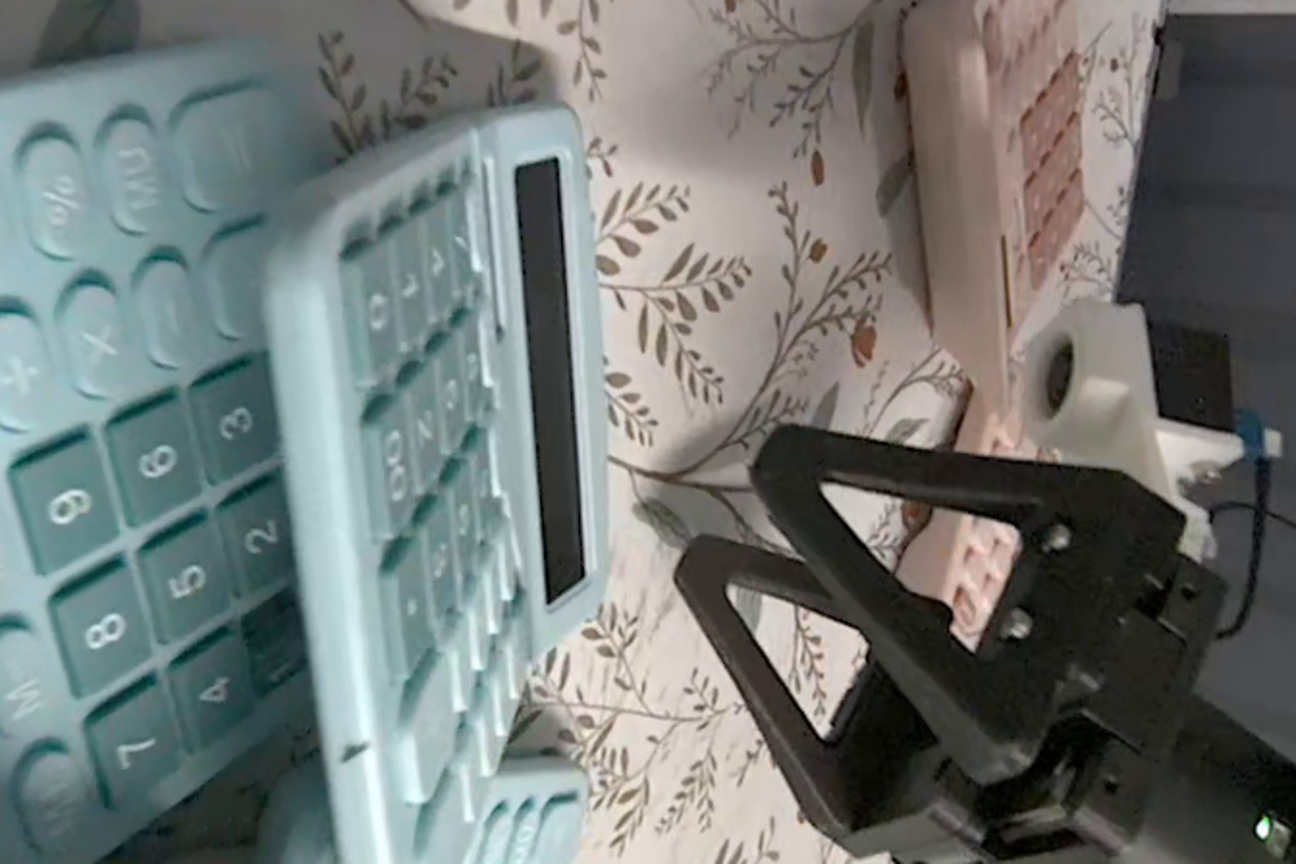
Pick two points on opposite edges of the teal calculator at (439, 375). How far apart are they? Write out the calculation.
Real size ≈ 11.5 cm
Edge pixels: (417, 132), (481, 825)
Size in the image = √((481 − 417)² + (825 − 132)²) = 696 px
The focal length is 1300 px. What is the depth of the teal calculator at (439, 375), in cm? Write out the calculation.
Depth = focal length × real size ÷ size in the image = 1300 × 11.5 ÷ 696 = 21.5 cm
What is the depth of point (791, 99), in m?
0.373
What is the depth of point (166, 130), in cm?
21.4
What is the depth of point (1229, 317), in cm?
64.6
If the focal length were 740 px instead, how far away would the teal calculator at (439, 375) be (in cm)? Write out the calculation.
Depth = focal length × real size ÷ size in the image = 740 × 11.5 ÷ 696 = 12.2 cm
